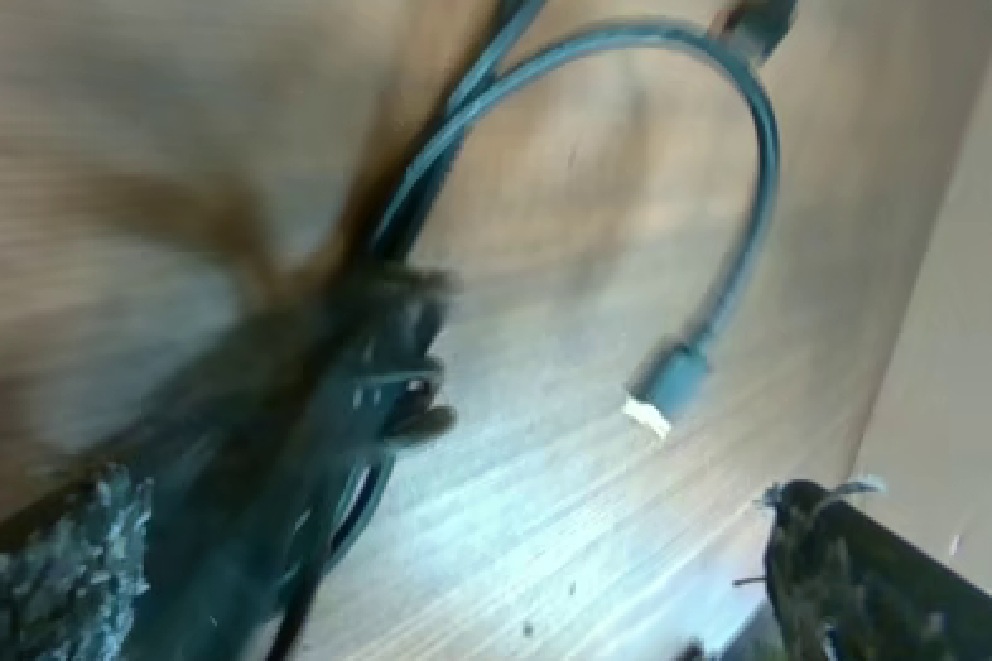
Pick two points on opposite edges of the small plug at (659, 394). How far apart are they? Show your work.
Physical span ≈ 4.3 cm
Edges: (640, 422), (692, 347)
Apparent span = √((692 - 640)² + (422 - 347)²) = 91 px
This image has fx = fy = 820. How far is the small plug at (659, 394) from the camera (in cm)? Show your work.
Distance = focal length × physical span / apparent span = 820 × 4.3 / 91 = 38.7 cm
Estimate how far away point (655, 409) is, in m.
0.386
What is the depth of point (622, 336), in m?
0.339
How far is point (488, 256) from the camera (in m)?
0.249
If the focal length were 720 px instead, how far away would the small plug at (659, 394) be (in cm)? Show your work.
Distance = focal length × physical span / apparent span = 720 × 4.3 / 91 = 34.0 cm
